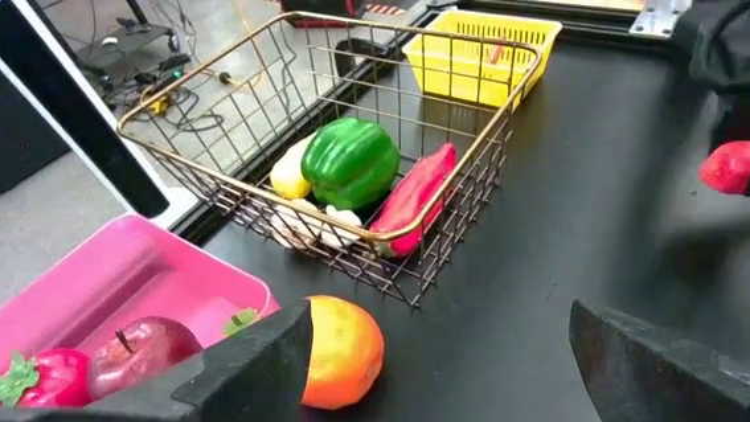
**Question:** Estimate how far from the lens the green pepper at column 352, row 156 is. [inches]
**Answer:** about 14.5 in

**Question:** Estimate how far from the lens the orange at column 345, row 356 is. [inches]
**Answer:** about 10.1 in

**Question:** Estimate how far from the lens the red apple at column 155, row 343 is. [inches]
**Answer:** about 10.4 in

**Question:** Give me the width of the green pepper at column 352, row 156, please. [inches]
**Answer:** about 3.2 in

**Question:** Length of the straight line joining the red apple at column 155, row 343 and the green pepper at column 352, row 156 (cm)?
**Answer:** about 20.3 cm

